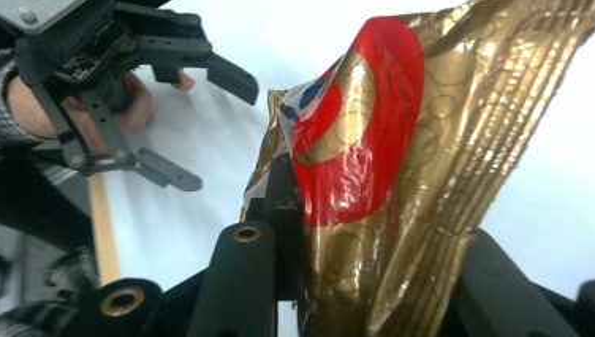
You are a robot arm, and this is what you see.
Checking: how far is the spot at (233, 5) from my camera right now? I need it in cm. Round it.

35 centimetres.

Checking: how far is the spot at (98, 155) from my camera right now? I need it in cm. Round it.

20 centimetres.

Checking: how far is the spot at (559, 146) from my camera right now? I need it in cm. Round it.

20 centimetres.

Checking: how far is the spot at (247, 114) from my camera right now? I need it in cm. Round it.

28 centimetres.

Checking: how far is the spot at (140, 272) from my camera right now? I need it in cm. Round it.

26 centimetres.

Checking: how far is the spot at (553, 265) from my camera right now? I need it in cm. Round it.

17 centimetres.

